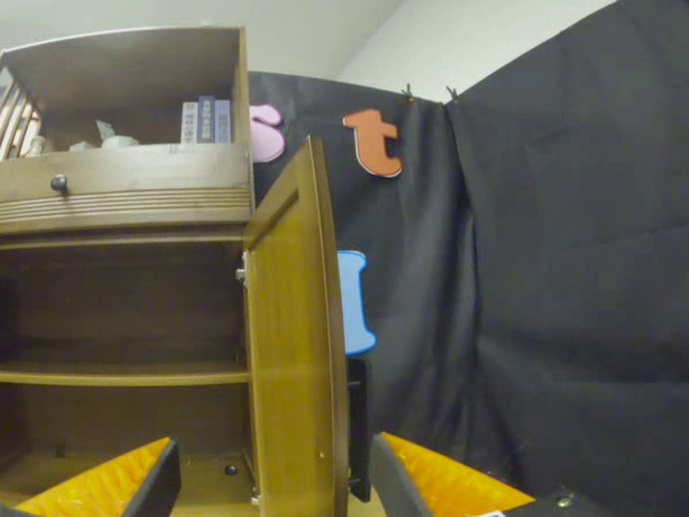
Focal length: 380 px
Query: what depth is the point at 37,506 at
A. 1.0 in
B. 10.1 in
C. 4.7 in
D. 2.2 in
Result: D
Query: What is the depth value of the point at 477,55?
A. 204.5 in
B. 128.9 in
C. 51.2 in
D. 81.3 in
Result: C
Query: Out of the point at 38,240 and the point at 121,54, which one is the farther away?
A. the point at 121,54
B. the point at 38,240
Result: A
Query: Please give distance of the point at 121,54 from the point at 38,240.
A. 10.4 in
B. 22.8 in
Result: B
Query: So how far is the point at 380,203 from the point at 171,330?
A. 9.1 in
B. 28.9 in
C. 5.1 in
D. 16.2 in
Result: B
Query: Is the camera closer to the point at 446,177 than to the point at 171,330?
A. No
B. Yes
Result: A
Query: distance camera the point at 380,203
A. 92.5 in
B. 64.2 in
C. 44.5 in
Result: C
